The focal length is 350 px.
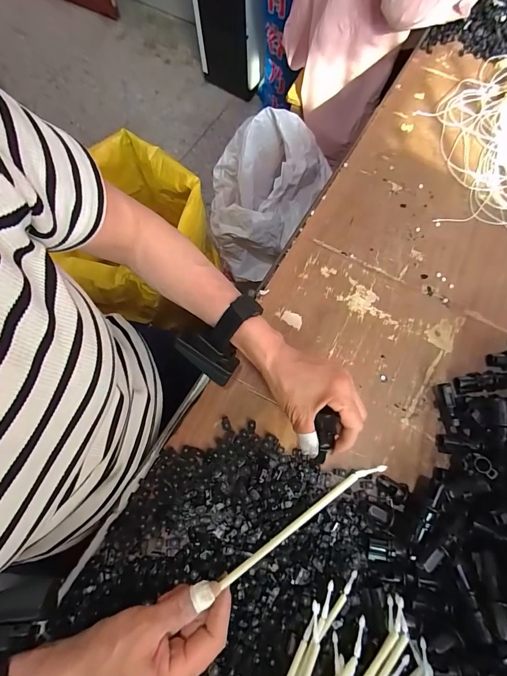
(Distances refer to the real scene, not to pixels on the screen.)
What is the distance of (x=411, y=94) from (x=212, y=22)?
110.6 centimetres

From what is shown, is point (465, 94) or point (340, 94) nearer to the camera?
point (465, 94)

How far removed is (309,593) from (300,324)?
29.8 centimetres

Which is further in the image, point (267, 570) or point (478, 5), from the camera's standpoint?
point (478, 5)

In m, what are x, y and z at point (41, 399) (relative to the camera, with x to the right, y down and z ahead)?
(-0.134, 0.039, 0.222)

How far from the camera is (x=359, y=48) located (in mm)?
710

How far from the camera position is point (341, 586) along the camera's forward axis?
14.30 inches

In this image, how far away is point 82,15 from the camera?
1.614 m

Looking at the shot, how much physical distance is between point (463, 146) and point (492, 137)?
43mm

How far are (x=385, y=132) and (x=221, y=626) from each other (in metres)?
0.670

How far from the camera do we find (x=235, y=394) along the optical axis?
0.439 m

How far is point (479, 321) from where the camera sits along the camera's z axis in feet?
1.533

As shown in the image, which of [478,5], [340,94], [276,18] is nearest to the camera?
[478,5]

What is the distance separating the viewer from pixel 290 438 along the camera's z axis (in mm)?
420

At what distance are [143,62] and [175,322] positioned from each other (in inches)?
59.27

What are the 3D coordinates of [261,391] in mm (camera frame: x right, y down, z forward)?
(11, 68, 446)

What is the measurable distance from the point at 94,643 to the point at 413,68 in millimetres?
871

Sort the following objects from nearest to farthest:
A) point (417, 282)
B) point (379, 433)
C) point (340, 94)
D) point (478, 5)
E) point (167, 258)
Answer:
point (167, 258), point (379, 433), point (417, 282), point (478, 5), point (340, 94)

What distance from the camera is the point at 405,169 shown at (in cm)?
54.3

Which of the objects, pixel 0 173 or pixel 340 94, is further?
pixel 340 94

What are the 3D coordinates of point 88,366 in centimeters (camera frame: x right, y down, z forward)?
(-12.1, 2.1, 25.9)

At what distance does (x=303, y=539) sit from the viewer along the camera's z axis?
0.376 metres

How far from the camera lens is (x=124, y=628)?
257mm
